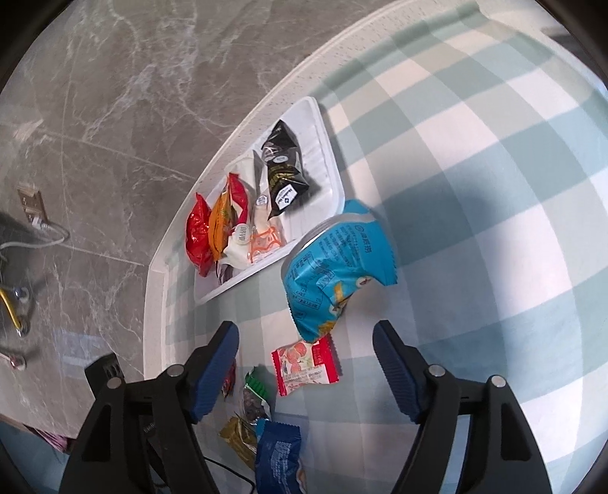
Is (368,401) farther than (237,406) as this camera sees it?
No

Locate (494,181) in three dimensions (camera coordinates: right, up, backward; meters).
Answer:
(0.123, 0.053, -0.107)

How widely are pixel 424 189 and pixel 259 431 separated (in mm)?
256

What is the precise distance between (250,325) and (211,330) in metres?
0.117

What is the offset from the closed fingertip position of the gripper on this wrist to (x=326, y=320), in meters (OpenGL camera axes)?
(0.014, -0.002, -0.025)

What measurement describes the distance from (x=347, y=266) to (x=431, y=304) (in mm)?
59

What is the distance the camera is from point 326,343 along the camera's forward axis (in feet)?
0.560

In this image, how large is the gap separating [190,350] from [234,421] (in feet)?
0.773

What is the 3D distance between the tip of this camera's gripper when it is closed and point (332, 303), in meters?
0.031

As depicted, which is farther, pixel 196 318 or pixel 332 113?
pixel 196 318

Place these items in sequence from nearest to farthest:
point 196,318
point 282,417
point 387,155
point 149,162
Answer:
1. point 387,155
2. point 282,417
3. point 149,162
4. point 196,318

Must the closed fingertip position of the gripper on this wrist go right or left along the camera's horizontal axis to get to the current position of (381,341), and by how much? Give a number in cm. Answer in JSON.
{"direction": "right", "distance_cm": 3.4}

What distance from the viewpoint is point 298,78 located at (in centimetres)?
22.1

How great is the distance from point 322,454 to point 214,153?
424 millimetres

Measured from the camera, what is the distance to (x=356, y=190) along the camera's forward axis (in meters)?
0.190

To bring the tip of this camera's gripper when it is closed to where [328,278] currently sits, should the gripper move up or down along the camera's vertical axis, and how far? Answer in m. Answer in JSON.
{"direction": "up", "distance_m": 0.027}

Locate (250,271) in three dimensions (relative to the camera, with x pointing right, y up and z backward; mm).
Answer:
(-54, -8, -226)

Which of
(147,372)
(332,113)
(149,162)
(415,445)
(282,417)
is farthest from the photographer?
(147,372)

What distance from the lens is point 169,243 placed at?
1.774ft

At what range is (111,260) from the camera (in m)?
0.567

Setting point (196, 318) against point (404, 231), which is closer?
point (404, 231)

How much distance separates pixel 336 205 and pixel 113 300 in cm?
74.3

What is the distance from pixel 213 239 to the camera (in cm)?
26.8

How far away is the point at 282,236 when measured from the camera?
0.239 meters

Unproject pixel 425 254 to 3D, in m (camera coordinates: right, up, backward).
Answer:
(0.078, 0.006, -0.138)

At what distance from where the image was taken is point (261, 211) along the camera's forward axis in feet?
0.866

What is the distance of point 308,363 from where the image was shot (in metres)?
0.172
